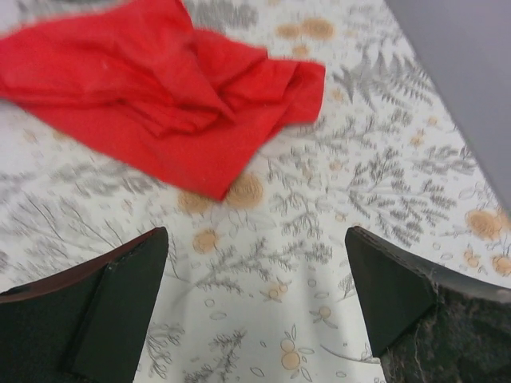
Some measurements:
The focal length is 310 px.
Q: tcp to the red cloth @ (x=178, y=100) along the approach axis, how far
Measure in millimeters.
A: 165 mm.
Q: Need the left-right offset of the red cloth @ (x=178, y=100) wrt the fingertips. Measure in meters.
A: Left 0.07 m.
